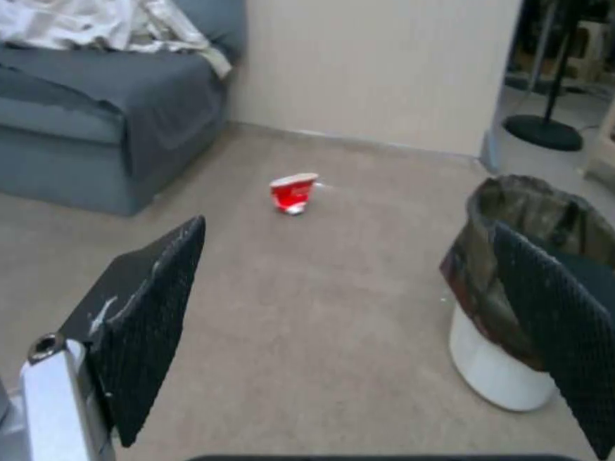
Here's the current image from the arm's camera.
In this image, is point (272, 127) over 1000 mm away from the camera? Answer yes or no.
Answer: Yes.
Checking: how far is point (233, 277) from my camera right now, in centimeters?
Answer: 79.5 cm.
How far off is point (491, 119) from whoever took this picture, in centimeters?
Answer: 148.1 cm.
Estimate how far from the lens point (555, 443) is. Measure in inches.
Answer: 22.1 in.
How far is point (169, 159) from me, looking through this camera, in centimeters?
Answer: 106.4 cm.
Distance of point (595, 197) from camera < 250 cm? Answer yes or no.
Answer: Yes.
